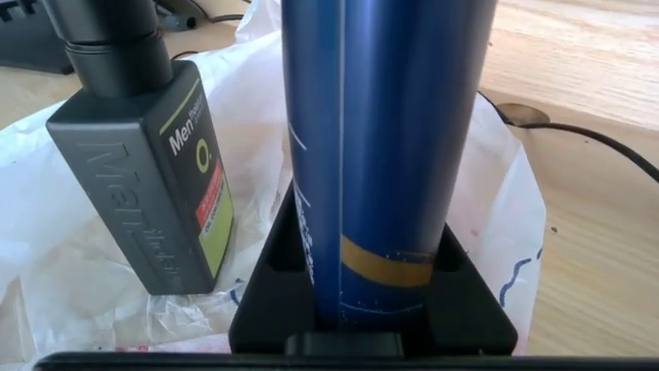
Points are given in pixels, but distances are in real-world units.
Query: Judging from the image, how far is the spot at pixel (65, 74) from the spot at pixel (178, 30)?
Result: 13.2 centimeters
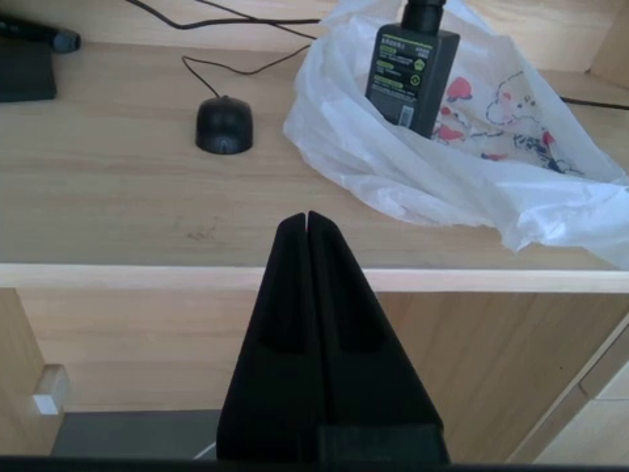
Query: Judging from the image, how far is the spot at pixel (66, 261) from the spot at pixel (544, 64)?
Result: 73.9 centimeters
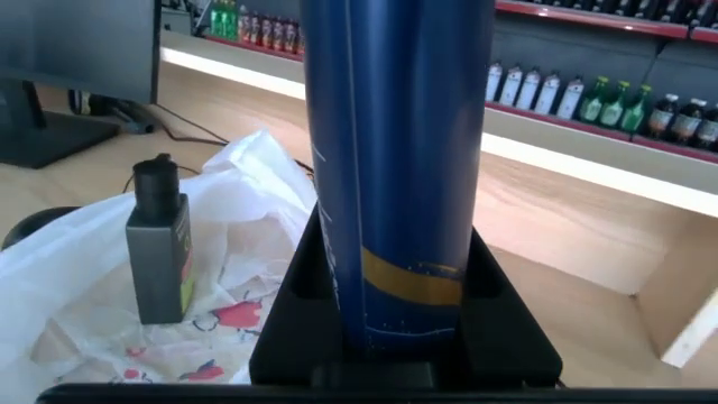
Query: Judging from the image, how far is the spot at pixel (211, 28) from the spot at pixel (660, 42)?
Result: 191.9 centimeters
